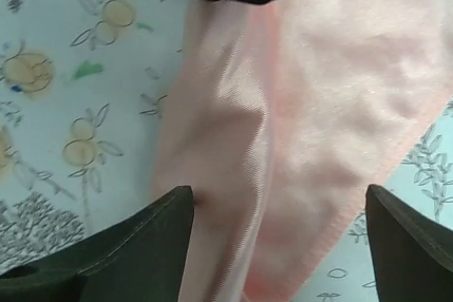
Compute the lateral displacement of the pale salmon cloth at pixel <302, 96> from the center of the fingertips. A rough figure will do.
Right 1 centimetre.

Ignoring left-right and up-down, how far ahead of the fingers along the gripper's pointing direction is the pale salmon cloth at pixel <302, 96>? A rough figure will do.
Approx. 5 centimetres.

